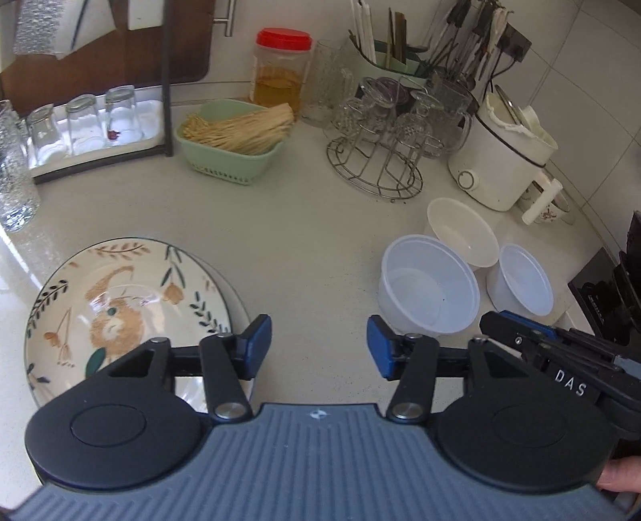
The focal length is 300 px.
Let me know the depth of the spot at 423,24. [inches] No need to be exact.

About 19 in

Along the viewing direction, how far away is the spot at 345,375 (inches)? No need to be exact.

About 10 in

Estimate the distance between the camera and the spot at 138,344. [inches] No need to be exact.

About 8 in

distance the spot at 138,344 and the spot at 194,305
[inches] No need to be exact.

About 2 in

